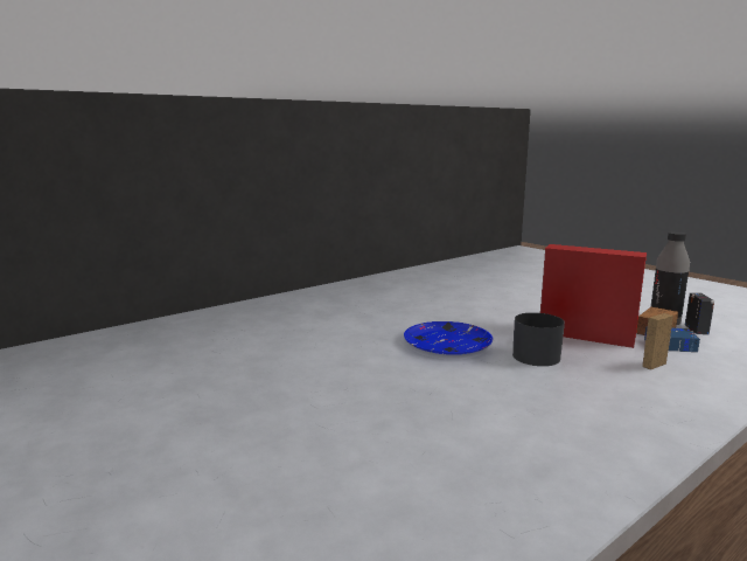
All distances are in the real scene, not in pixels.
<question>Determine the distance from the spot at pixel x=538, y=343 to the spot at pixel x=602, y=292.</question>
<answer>7.0 in.</answer>
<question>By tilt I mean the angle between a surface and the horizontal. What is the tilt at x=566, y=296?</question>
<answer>90°.</answer>
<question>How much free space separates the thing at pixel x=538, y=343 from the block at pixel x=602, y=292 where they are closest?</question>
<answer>1.5 in.</answer>
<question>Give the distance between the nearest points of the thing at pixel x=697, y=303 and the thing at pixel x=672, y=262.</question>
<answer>0.3 in.</answer>
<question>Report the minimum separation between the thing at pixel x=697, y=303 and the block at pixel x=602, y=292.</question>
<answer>5.1 in.</answer>
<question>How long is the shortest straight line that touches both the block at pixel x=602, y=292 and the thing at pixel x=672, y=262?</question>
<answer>4.9 in.</answer>
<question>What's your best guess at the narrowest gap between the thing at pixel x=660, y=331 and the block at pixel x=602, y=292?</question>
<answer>2.3 in.</answer>
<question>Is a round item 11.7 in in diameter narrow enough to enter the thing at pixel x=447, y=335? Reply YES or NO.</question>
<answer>NO.</answer>
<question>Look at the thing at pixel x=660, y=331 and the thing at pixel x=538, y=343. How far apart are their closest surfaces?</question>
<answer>4.8 in.</answer>
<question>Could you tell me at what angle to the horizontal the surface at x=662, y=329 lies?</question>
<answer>89°.</answer>
